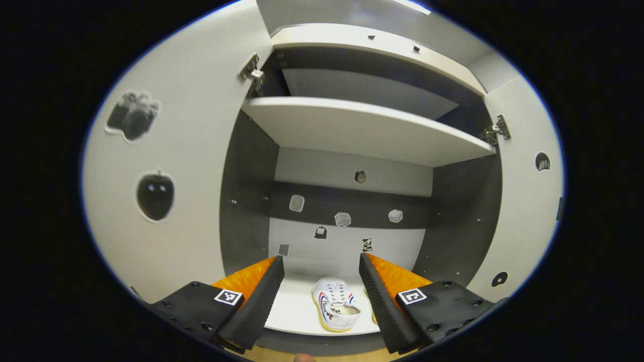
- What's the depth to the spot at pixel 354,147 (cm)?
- 36.4 cm
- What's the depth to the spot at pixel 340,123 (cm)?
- 25.0 cm
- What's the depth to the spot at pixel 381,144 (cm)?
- 32.1 cm
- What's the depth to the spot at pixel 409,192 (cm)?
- 42.4 cm
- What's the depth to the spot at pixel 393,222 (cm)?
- 42.1 cm
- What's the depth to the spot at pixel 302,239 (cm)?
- 41.1 cm
